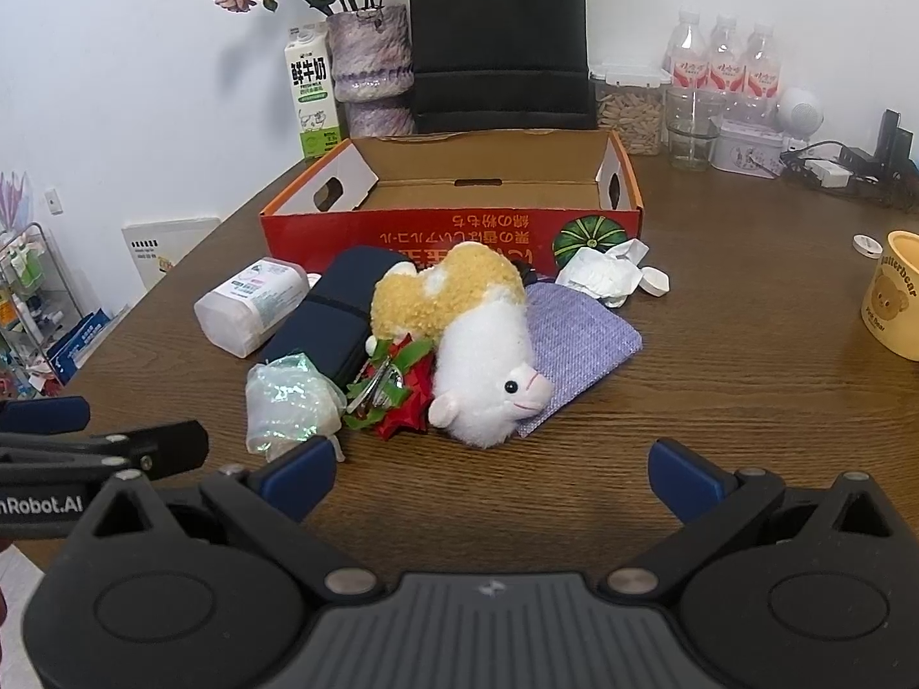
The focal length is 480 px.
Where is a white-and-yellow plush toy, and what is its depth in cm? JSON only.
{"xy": [466, 302], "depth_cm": 26.8}
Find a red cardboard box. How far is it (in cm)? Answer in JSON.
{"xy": [501, 188], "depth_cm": 56.3}
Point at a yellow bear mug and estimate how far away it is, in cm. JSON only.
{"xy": [903, 325], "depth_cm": 28.6}
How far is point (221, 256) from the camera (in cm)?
49.1
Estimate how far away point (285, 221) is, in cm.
38.4
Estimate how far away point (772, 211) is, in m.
0.505
